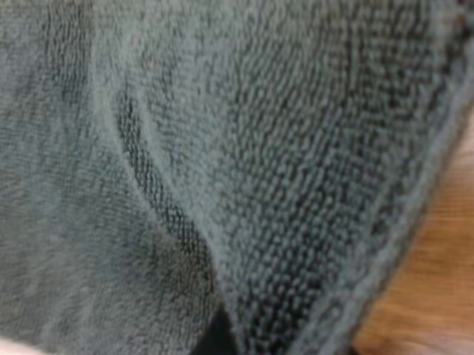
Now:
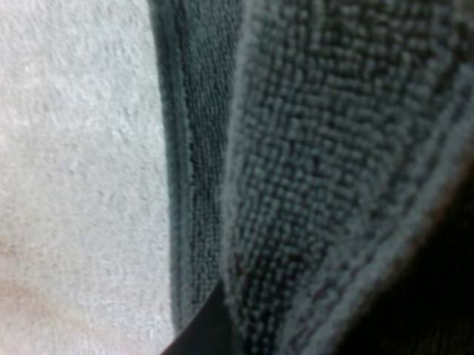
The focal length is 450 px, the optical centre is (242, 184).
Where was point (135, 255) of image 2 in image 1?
out of view
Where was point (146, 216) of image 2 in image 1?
out of view
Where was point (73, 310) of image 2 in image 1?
out of view
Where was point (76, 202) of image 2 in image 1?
out of view
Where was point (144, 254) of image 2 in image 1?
out of view
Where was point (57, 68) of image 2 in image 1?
out of view
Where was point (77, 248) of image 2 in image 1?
out of view
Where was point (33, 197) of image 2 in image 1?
out of view
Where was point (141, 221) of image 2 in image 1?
out of view
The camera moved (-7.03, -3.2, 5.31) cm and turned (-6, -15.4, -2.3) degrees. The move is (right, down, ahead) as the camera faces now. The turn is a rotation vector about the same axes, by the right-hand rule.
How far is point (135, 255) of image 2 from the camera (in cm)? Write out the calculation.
Match in image 1: out of view, so can't triangulate
Depth ≈ 22.1 cm
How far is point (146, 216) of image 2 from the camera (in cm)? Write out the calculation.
Match in image 1: out of view, so can't triangulate
Depth ≈ 21.1 cm
